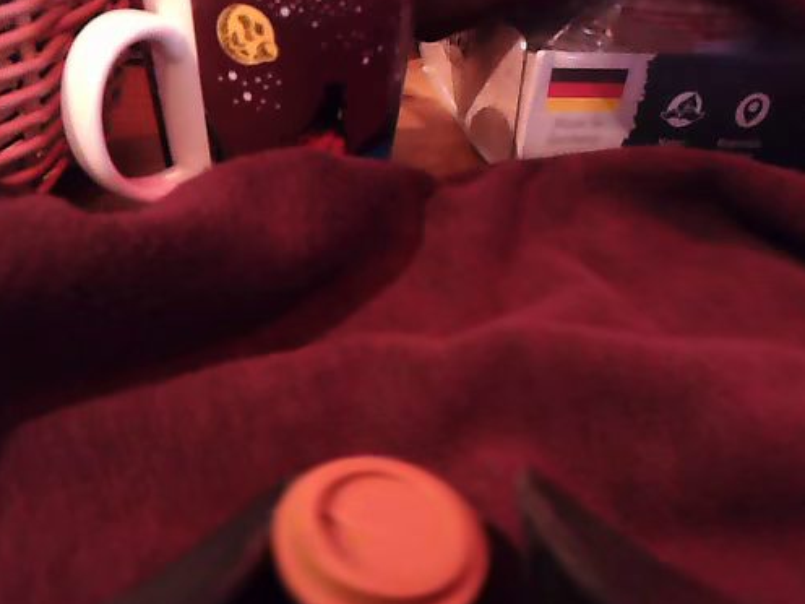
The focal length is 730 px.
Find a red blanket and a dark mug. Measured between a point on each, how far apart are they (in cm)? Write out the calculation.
Red blanket: pixel (594, 270), depth ≈ 22.3 cm
Dark mug: pixel (281, 36), depth ≈ 18.4 cm
Difference across the image ≈ 10.5 cm
Depth difference = 22.3 - 18.4 = 3.9 cm
Straight-line distance = √(difference across the image² + depth difference²) = √(10.5² + 3.9²) = 11.2 cm
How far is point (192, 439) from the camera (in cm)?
14.9
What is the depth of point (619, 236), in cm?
23.7
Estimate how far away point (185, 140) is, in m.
0.21
